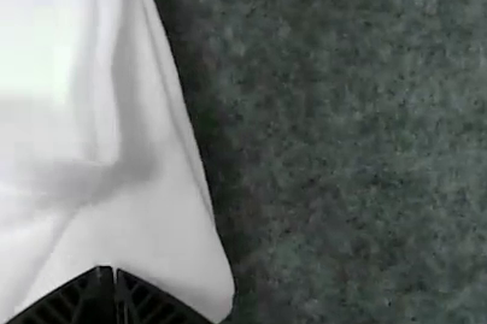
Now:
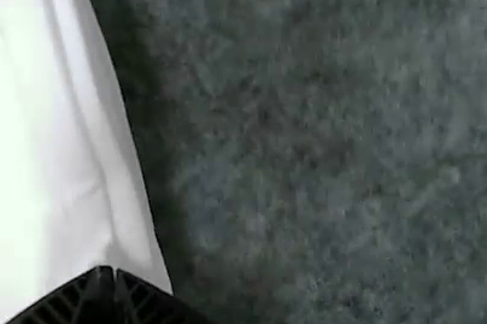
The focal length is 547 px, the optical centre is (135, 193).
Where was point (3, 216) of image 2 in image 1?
hidden
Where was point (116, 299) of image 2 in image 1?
on the gripper
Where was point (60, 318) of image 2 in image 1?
on the gripper
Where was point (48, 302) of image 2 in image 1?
on the gripper
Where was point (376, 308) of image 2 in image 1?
out of view
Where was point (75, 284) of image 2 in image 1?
on the gripper
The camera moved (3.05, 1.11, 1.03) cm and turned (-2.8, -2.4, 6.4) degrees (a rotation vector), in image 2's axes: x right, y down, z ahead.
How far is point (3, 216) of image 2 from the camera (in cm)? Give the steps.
In image 1: hidden, so can't triangulate
Depth ≈ 14.8 cm
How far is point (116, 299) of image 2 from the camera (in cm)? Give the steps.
In image 1: it moves with the camera, so can't triangulate
Depth ≈ 12.2 cm
